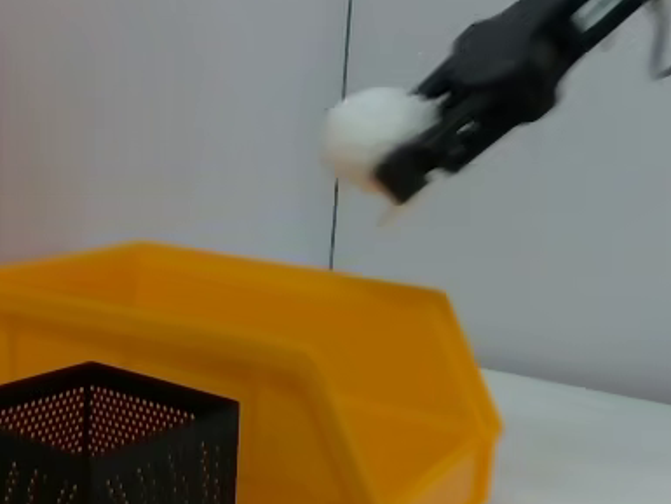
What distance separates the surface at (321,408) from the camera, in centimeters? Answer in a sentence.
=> The surface at (321,408) lies at roughly 38.7 cm from the camera.
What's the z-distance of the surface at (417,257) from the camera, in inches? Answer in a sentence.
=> From where the picture was taken, the surface at (417,257) is about 34.4 in away.
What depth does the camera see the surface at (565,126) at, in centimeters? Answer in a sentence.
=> In camera coordinates, the surface at (565,126) has a depth of 81.1 cm.
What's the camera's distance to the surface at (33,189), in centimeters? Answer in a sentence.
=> The surface at (33,189) lies at roughly 56.1 cm from the camera.
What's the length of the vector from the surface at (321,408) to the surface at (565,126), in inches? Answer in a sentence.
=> Going straight from the surface at (321,408) to the surface at (565,126) covers 19.1 in.
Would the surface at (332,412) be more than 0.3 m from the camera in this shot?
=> yes
